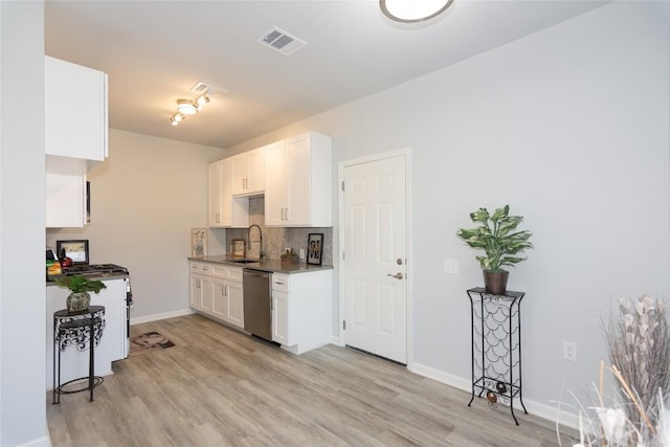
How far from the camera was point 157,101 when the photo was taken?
353 cm

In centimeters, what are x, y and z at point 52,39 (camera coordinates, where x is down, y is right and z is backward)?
(-132, -202, -237)

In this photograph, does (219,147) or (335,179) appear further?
(219,147)

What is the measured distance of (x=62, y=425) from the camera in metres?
2.26

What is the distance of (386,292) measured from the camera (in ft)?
10.9

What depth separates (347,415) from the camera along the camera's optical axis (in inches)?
94.2

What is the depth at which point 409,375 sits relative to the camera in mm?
3008

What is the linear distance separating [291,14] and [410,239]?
2035 mm

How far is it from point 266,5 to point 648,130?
241 cm

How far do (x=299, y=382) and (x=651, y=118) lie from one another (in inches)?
122

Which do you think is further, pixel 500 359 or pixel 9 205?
pixel 500 359

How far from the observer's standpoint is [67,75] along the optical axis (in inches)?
84.1

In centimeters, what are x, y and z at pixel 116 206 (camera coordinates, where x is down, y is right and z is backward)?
(-23, -304, -460)

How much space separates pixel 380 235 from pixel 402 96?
136 centimetres

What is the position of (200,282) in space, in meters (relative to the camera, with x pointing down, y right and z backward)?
(0.89, -2.03, -5.00)

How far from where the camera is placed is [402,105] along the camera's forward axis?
3.18 metres

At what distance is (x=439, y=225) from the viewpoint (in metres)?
2.90

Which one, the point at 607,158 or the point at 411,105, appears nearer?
the point at 607,158

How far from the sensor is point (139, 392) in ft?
8.95

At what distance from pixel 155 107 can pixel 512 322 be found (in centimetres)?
412

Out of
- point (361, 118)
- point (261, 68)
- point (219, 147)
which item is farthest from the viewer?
point (219, 147)

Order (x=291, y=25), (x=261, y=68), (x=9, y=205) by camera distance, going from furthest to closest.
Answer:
(x=261, y=68) → (x=291, y=25) → (x=9, y=205)

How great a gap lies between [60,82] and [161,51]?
2.43ft
